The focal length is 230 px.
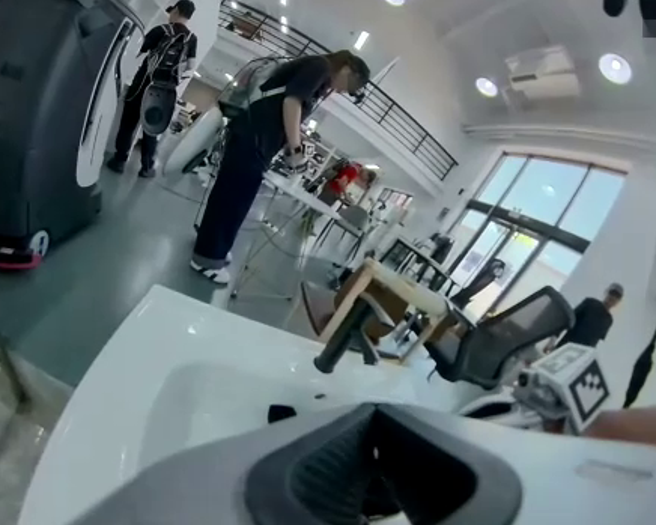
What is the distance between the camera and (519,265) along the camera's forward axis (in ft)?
11.716

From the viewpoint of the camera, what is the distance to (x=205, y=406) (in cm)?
33.9

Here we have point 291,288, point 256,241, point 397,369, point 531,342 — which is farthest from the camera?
point 256,241

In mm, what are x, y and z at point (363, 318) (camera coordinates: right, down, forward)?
(62, 99, 391)

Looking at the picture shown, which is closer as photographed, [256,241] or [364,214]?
[256,241]

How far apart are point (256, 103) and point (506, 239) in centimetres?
512.9

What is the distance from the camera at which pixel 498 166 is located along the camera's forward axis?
479.2 cm

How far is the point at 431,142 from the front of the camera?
5722mm

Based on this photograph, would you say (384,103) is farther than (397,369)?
Yes

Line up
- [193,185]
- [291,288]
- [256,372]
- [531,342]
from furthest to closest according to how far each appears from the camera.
[193,185]
[291,288]
[531,342]
[256,372]

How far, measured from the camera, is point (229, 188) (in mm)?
1180

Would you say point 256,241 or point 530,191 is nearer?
point 256,241

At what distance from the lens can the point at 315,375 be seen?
41.7cm

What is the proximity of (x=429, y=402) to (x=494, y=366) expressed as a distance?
0.777 m

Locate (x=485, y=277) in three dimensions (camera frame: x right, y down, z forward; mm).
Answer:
(1444, 107, 1792)

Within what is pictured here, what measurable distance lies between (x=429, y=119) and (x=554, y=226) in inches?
167.76

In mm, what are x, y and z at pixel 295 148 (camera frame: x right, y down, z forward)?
(-181, -604, 1173)

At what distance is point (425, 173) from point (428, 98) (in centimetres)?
208.9

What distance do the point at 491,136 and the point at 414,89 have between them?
240.8 centimetres

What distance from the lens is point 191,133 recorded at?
1038mm

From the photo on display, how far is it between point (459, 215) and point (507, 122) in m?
2.844

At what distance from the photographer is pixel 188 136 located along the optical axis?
1.041m

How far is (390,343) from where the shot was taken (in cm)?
82.7
